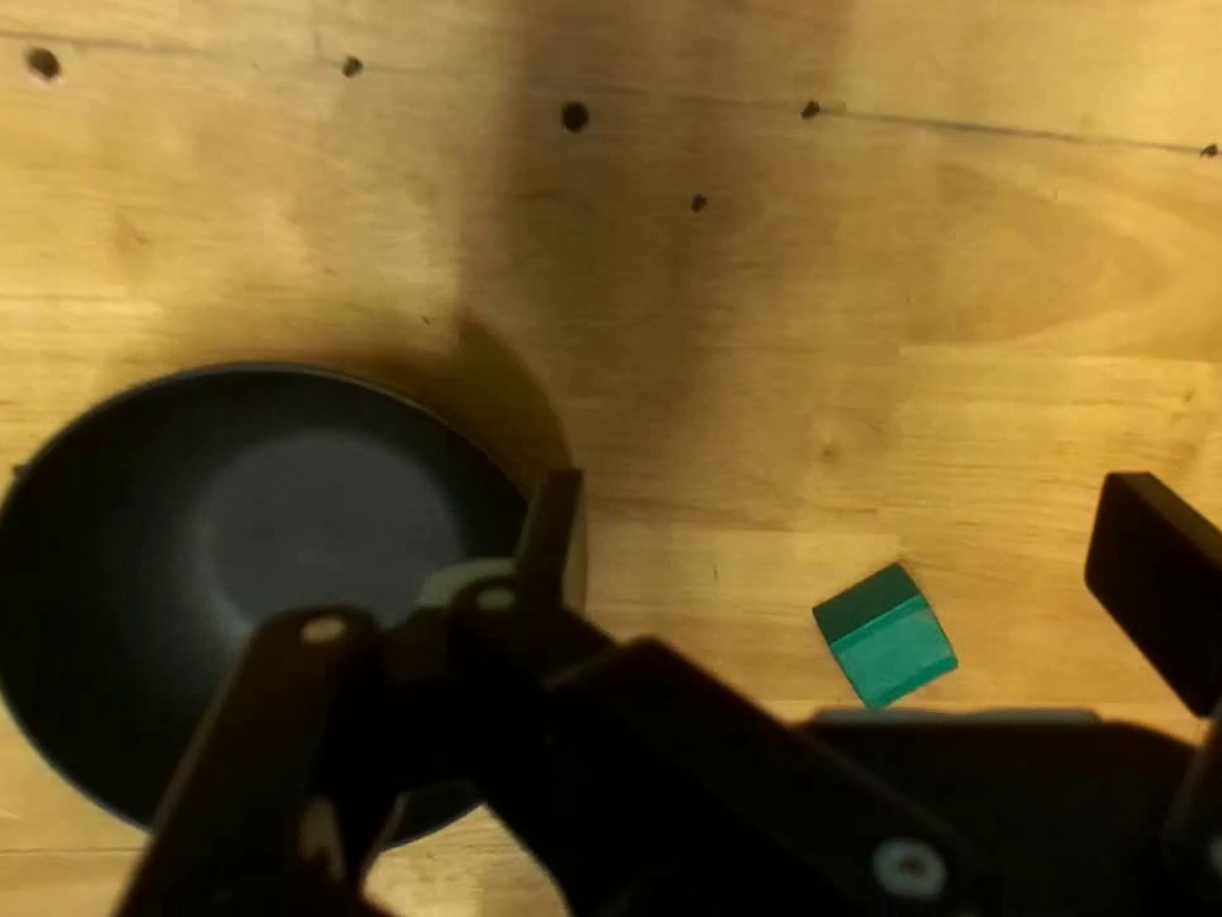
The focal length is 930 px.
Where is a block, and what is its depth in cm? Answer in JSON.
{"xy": [886, 637], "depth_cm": 35.6}
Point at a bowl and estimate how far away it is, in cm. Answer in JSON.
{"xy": [289, 535], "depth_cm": 33.1}
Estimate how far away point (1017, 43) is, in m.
0.30
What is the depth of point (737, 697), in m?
0.09
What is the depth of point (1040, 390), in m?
0.34
